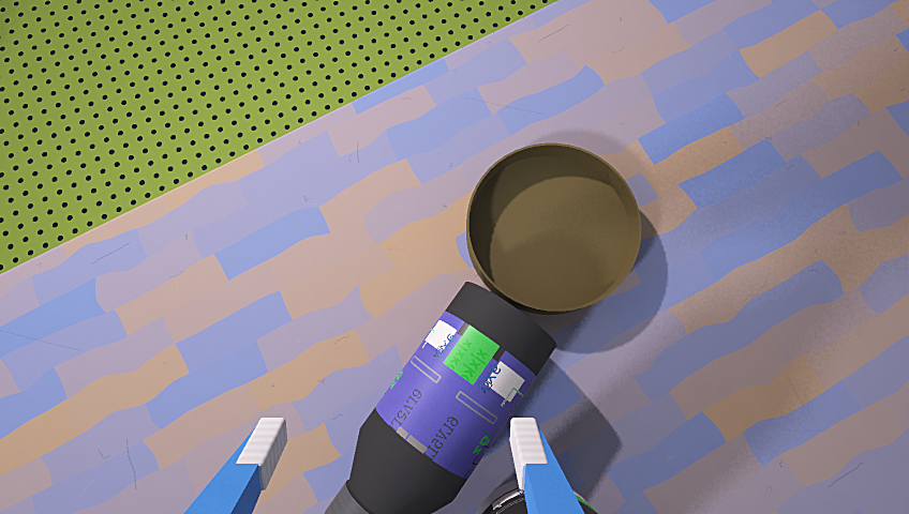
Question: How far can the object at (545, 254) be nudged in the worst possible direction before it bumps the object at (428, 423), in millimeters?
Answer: About 6 mm

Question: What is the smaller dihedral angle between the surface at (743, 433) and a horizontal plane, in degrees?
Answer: About 0 degrees

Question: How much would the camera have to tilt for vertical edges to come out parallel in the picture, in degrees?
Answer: About 78 degrees

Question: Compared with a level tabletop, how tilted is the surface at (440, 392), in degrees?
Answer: About 13 degrees

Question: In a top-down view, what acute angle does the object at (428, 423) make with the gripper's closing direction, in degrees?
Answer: About 55 degrees

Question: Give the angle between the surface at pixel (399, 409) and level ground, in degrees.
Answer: About 37 degrees

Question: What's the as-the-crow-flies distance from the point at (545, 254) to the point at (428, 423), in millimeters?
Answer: About 96 mm

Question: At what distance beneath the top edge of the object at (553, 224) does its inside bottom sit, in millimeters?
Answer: About 12 mm

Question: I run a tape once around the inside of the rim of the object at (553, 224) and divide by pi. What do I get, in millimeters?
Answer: About 75 mm

